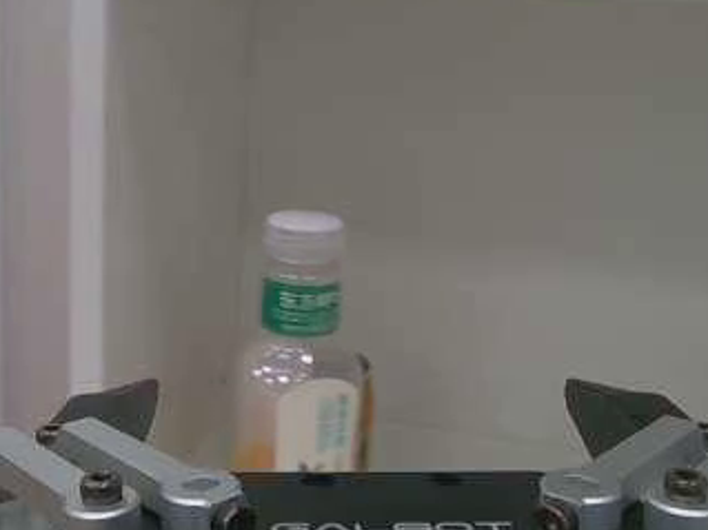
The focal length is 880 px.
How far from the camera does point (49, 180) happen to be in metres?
0.70

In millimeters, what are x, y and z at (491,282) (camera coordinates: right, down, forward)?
(100, 12, 643)

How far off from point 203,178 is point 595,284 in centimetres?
28.7

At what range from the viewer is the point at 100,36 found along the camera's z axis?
0.40 metres

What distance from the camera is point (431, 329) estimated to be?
0.66 meters

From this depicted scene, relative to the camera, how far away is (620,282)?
0.63 meters

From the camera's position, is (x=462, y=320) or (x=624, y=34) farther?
(x=462, y=320)

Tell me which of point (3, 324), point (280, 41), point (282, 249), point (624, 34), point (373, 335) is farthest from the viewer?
point (3, 324)

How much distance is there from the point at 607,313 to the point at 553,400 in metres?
0.08

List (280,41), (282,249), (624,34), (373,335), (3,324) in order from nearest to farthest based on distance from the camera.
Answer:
(282,249), (624,34), (280,41), (373,335), (3,324)

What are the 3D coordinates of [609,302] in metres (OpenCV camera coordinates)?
(0.181, 0.026, 0.632)

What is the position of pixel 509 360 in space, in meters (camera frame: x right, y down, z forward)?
(0.114, 0.069, 0.657)

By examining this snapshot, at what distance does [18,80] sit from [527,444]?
1.595 feet

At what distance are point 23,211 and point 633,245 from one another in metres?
0.48

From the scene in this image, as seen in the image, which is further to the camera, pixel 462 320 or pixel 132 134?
pixel 462 320

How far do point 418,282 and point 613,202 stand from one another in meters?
0.15

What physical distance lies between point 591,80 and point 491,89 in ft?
0.22

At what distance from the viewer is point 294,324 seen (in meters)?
0.44

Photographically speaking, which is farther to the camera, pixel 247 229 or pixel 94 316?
pixel 247 229

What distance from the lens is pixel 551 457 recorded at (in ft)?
2.12

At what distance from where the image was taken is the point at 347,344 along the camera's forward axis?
2.214 ft

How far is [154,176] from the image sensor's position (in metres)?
0.48

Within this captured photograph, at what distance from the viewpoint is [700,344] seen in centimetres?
62.9
